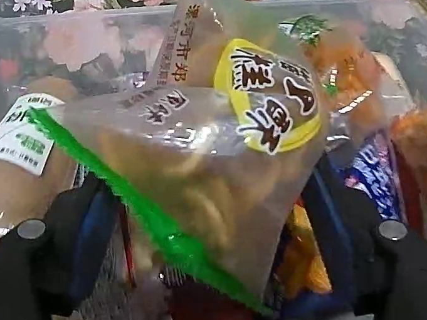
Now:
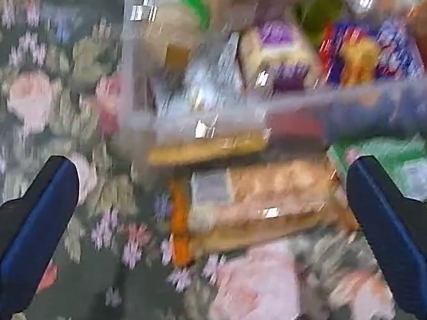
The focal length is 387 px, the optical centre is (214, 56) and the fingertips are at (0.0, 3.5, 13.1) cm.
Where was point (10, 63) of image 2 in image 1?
out of view
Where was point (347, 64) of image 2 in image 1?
[298, 239]
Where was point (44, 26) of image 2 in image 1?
out of view
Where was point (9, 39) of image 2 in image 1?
out of view
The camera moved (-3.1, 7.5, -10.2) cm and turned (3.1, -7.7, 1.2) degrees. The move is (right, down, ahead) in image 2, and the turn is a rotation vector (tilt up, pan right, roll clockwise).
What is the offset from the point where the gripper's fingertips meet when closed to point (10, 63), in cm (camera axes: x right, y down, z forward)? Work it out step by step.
Match in image 1: out of view, so can't triangulate
Depth ≈ 27.2 cm
Right of the camera ≈ -16.0 cm
Down from the camera ≈ 0.6 cm
From the fingertips = (right, down, depth) - fingertips = (-16.0, 0.6, 27.2) - (0.0, 3.5, 13.1) = (-16.0, -2.9, 14.1) cm
Would the fingertips close on that exact spot? no
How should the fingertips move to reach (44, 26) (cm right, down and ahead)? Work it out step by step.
Match in image 1: out of view, so can't triangulate
Depth ≈ 30.1 cm
Right of the camera ≈ -14.2 cm
Down from the camera ≈ -2.5 cm
From the fingertips = (right, down, depth) - fingertips = (-14.2, -2.5, 30.1) - (0.0, 3.5, 13.1) = (-14.2, -6.0, 17.0) cm
Would the fingertips close on that exact spot? no
